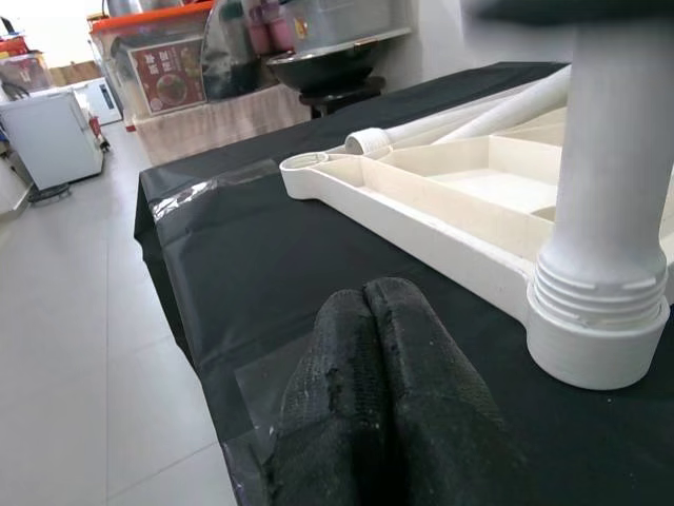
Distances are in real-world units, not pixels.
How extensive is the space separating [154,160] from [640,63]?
1.158 m

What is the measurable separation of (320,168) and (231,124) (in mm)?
845

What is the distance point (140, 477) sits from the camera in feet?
2.879

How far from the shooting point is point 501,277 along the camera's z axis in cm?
22.7

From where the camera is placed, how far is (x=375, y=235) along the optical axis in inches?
13.51

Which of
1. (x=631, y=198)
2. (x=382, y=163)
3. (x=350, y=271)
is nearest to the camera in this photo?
(x=631, y=198)

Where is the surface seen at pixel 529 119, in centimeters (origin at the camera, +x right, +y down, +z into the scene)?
(20.5, -14.7, 46.0)

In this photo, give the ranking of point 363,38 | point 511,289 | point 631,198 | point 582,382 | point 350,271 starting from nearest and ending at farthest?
1. point 631,198
2. point 582,382
3. point 511,289
4. point 350,271
5. point 363,38

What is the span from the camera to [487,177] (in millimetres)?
395

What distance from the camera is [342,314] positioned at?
81mm

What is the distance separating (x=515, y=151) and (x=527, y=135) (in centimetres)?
4.5

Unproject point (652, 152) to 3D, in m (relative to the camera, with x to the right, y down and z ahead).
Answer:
(0.105, -0.035, 0.143)

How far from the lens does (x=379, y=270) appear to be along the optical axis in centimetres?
29.7

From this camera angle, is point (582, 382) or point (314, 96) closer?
point (582, 382)

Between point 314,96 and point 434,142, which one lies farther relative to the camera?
point 314,96

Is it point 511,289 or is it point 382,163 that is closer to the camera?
point 511,289

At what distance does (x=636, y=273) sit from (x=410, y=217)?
0.147m

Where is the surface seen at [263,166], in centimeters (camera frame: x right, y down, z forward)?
(-9.7, -11.3, 54.3)

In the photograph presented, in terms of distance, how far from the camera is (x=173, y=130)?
1.109 meters

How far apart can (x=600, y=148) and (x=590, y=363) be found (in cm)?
8.7

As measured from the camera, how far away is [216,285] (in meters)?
0.325

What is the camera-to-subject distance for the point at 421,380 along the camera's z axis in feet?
0.212
